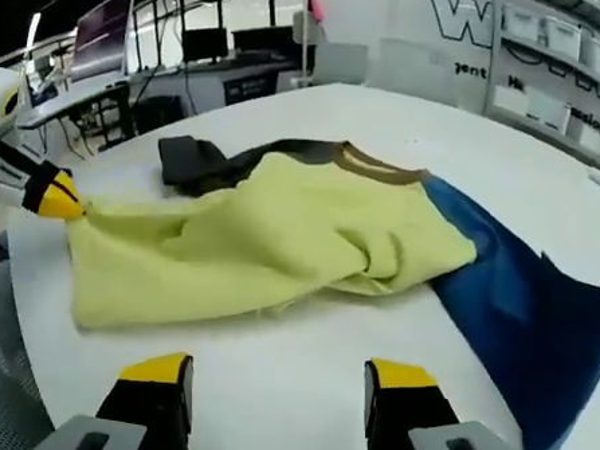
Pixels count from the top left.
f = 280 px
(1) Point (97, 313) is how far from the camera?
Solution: Depth: 15.9 centimetres.
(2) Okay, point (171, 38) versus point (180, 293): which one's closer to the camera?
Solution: Going with point (180, 293).
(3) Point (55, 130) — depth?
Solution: The camera is 67.6 centimetres from point (55, 130).
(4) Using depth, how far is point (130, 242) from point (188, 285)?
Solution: Around 8.0 centimetres, point to point.
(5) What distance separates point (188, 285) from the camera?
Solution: It's 18.0 centimetres away.
